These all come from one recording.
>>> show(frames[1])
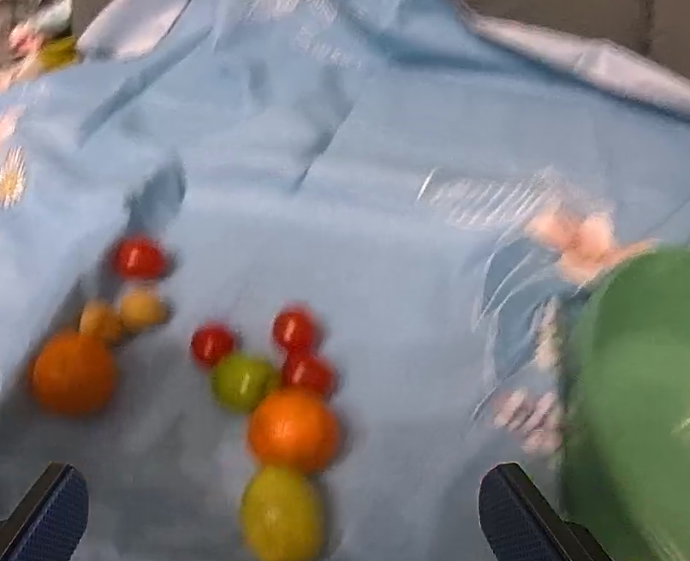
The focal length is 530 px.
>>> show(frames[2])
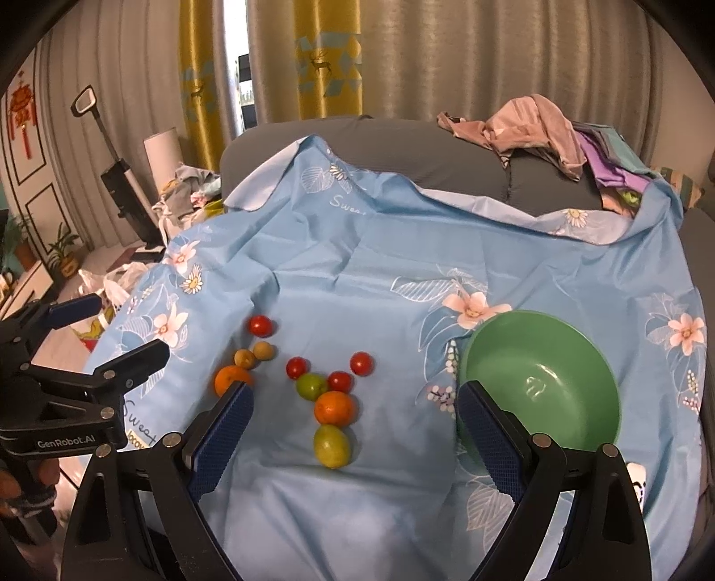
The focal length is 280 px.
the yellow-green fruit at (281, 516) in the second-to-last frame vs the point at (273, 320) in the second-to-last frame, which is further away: That's the point at (273, 320) in the second-to-last frame.
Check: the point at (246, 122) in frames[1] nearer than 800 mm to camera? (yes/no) yes
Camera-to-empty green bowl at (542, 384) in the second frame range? It's roughly 284 mm from the lens.
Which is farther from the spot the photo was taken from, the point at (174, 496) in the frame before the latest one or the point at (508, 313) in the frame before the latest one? The point at (508, 313) in the frame before the latest one, I'd say.
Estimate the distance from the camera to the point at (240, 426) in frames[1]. 261 mm.
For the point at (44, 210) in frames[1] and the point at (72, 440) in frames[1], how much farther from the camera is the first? 126 mm farther.
